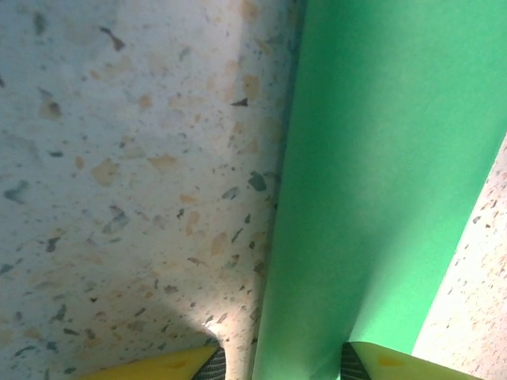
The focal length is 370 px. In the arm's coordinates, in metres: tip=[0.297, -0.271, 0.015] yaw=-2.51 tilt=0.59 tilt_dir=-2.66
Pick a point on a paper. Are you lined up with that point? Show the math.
Paper: at (386, 168)
Spot straight below the gripper: (278, 357)
Gap right in the image ≈ 0.021 m
Gap up in the image ≈ 0.049 m
Image right, in the arm's axes = (cos(yaw), sin(yaw)) = (cos(-2.51), sin(-2.51)) = (-0.807, -0.590)
Image up, in the arm's axes = (-sin(yaw), cos(yaw)) = (0.590, -0.807)
Move = gap right × image right + gap up × image up = 0.021 × (-0.807, -0.590) + 0.049 × (0.590, -0.807) = (0.012, -0.052) m
Goal = tip + move = (0.297, -0.271) + (0.012, -0.052) = (0.309, -0.323) m
Length of the move = √(0.012² + (-0.052)²) = 0.053 m
Lined up (within 0.02 m)? 0.053 ≥ 0.02, so no
